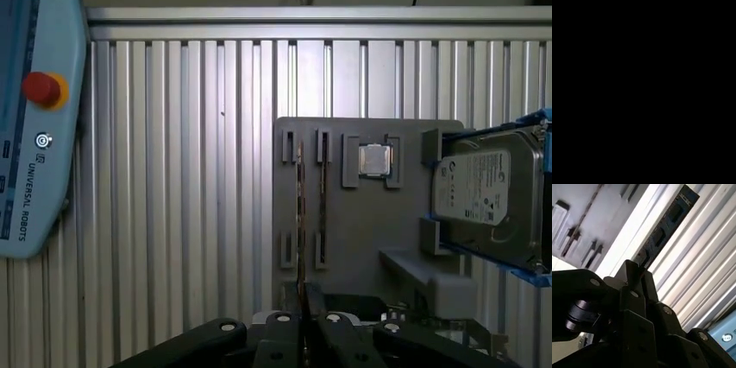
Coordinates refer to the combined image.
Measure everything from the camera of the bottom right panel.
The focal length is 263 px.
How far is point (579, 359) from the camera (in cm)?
8.0
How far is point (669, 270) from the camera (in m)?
0.395
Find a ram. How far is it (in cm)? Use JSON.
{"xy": [667, 226], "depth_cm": 13.9}
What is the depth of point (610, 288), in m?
0.118
